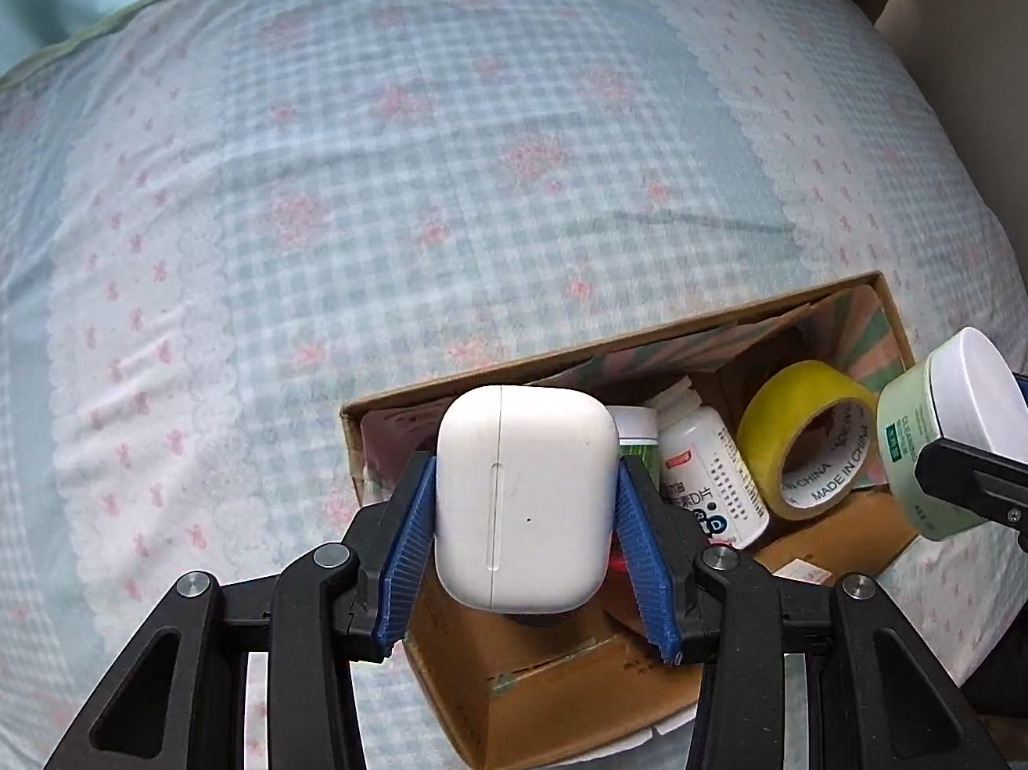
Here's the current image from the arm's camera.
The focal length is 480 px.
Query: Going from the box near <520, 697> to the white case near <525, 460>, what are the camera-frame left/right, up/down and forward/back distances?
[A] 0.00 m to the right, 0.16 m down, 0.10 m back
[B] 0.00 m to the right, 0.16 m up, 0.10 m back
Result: [B]
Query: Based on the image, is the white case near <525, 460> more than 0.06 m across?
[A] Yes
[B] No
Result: [B]
